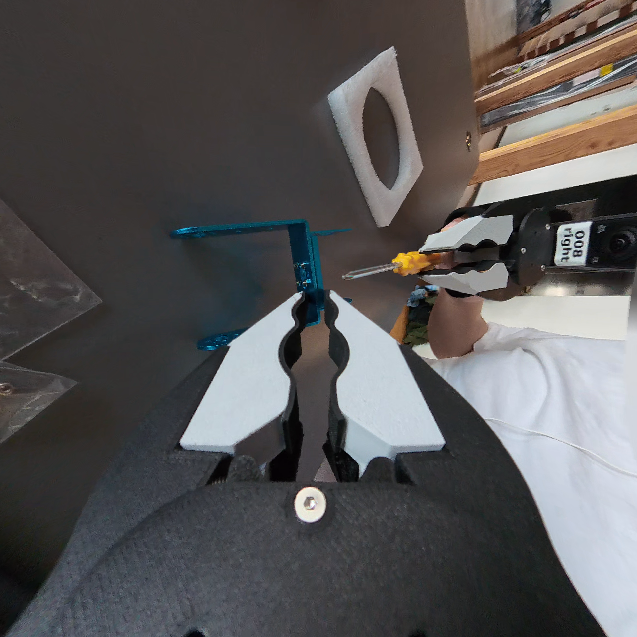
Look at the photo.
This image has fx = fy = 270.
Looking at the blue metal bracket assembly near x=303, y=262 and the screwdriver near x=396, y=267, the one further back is the screwdriver.
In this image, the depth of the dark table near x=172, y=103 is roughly 126 millimetres.
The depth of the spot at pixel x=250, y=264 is 163 millimetres.
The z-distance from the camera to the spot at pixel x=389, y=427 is 68 millimetres.
